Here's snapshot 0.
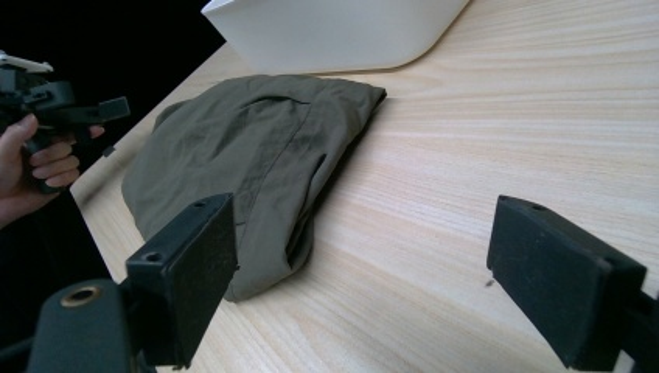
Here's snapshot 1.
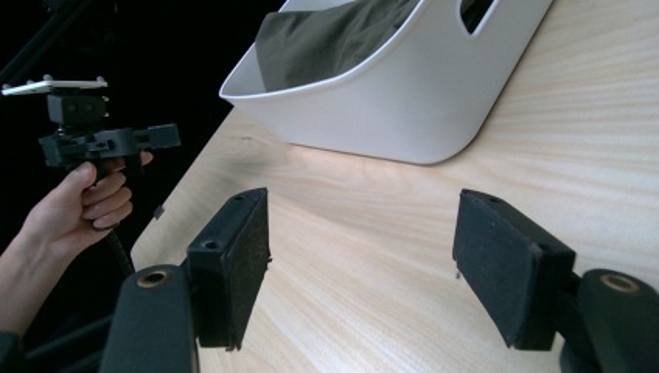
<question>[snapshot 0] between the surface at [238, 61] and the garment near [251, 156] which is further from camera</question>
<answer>The surface at [238, 61].</answer>
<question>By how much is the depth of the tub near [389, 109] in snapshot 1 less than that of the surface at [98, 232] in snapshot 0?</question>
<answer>18.2 cm.</answer>
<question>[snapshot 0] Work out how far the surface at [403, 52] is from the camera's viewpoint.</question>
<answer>Approx. 24.9 cm.</answer>
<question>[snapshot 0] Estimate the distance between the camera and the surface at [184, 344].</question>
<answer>Approx. 6.7 cm.</answer>
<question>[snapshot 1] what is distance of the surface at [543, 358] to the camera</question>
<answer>Approx. 11.7 cm.</answer>
